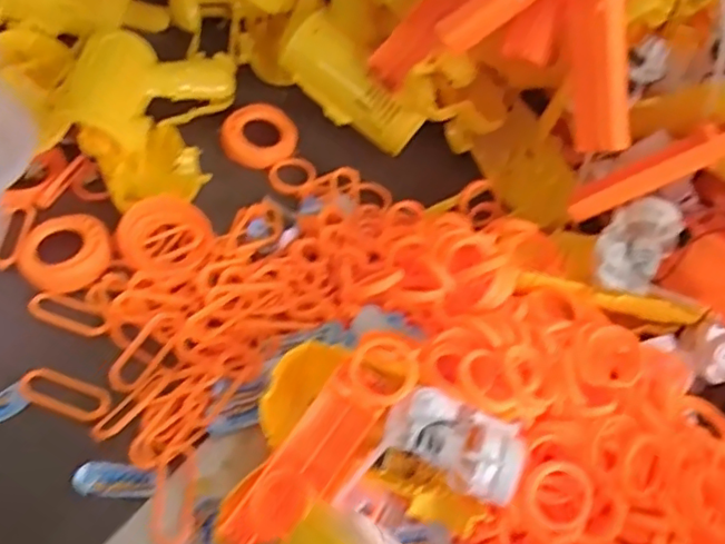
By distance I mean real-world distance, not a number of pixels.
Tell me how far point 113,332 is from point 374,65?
26.3 centimetres

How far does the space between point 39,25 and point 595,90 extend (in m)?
0.44

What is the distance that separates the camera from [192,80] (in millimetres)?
508

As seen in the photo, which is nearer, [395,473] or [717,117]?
[395,473]

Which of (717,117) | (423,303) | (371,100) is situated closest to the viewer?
(423,303)

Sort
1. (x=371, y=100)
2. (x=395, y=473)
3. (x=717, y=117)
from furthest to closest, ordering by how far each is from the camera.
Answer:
(x=371, y=100), (x=717, y=117), (x=395, y=473)

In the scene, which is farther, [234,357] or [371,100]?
[371,100]

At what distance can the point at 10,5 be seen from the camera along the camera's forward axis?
502mm

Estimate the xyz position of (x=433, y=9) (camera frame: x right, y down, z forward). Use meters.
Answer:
(0.049, -0.181, 0.441)

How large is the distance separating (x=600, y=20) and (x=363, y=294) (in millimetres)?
220

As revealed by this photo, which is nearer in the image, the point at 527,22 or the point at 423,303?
the point at 423,303

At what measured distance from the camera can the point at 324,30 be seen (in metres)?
0.50

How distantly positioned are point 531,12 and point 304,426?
0.31m

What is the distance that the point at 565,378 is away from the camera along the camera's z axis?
0.35 metres

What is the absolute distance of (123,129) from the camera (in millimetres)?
439

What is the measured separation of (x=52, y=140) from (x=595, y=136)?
0.37m

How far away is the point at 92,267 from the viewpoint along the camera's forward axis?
1.361ft

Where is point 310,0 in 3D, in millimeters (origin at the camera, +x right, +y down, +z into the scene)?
(-44, -227, 530)

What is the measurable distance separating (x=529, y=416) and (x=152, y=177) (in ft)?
1.04

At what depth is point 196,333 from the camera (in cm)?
38.9

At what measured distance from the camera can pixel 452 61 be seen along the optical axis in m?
0.48

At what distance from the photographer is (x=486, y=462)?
31.2 centimetres

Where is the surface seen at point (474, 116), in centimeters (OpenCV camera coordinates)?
(8.7, -12.1, 50.0)
